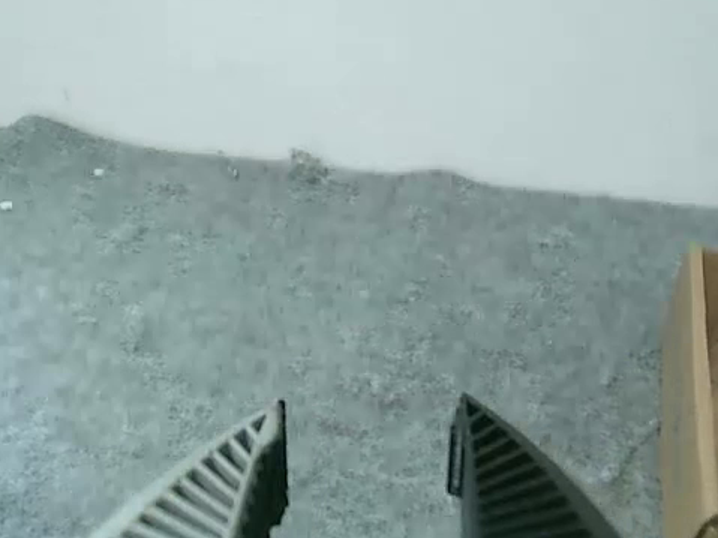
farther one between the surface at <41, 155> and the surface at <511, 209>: surface at <41, 155>
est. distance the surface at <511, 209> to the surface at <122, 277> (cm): 24.6
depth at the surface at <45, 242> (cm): 42.4
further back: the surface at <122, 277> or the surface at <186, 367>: surface at <122, 277>
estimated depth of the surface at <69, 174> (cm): 49.6
